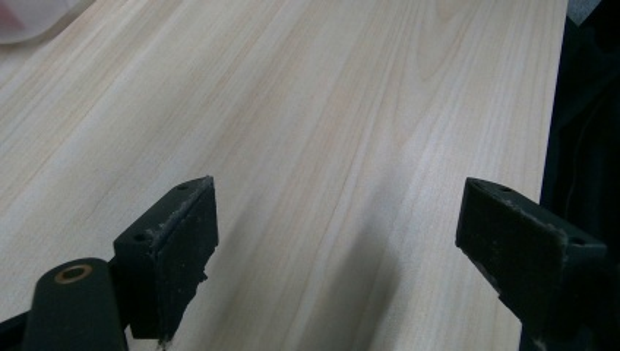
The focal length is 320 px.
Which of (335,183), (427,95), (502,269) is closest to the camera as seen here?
(502,269)

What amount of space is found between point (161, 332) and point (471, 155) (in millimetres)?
140

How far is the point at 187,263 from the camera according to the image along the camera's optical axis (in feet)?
0.242

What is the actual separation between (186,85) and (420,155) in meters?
0.107

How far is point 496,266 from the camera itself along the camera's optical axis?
0.262 feet

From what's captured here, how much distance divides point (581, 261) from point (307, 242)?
0.082 metres

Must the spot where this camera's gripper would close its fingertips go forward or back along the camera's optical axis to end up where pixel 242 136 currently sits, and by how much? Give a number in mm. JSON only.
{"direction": "forward", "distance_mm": 19}

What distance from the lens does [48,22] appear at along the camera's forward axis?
0.129m

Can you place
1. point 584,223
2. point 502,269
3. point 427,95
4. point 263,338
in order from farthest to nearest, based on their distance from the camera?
point 584,223 > point 427,95 > point 263,338 > point 502,269

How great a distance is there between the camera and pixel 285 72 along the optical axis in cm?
14.5

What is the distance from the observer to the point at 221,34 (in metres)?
0.146

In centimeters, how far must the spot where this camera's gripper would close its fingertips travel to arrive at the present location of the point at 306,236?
2.2

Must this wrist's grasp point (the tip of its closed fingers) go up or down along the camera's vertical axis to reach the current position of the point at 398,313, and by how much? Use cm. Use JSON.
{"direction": "down", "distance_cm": 4.5}

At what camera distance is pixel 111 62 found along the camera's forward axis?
0.438 ft

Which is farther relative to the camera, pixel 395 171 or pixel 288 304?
pixel 395 171

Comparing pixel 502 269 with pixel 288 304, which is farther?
pixel 288 304

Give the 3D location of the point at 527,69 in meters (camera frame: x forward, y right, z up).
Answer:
(0.169, 0.117, 0.057)

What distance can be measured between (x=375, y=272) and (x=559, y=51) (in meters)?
0.166

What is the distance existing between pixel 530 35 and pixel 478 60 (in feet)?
0.137

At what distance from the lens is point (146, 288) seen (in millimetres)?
61

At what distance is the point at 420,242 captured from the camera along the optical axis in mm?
130

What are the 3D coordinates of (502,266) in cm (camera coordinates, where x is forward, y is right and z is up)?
(7.8, 4.8, -2.3)

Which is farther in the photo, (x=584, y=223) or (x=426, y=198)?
(x=584, y=223)

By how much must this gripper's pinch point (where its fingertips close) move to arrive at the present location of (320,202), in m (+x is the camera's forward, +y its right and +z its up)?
(0.015, -0.005, -0.003)

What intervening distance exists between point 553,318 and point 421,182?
78mm

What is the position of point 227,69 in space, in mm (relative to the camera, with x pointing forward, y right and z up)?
(141, -37, 47)

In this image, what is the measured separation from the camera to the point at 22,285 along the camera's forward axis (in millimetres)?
104
